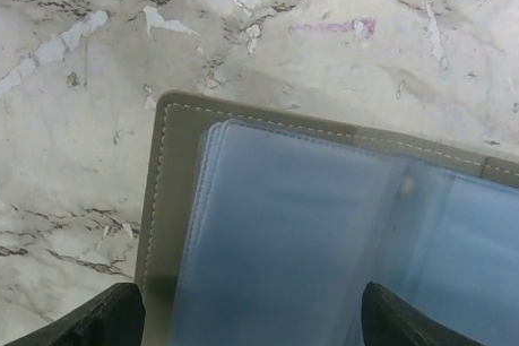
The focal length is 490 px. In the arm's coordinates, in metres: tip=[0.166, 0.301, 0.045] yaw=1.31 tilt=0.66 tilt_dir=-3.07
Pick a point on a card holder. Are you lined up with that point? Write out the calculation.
Card holder: at (302, 207)
Going straight down, the gripper lands at: (255, 287)
Error right in the picture ≈ 0.014 m
Error up in the picture ≈ 0.025 m
Picture right, in the arm's axes = (cos(yaw), sin(yaw)) = (cos(1.31), sin(1.31)) = (0.258, 0.966)
Picture up, in the arm's axes = (-sin(yaw), cos(yaw)) = (-0.966, 0.258)
Move = error right × picture right + error up × picture up = 0.014 × (0.258, 0.966) + 0.025 × (-0.966, 0.258) = (-0.021, 0.020) m
Target = tip + move = (0.166, 0.301) + (-0.021, 0.020) = (0.145, 0.321) m
Length of the move = √((-0.021)² + 0.020²) = 0.029 m
Lined up (within 0.02 m)? 0.029 ≥ 0.02, so no
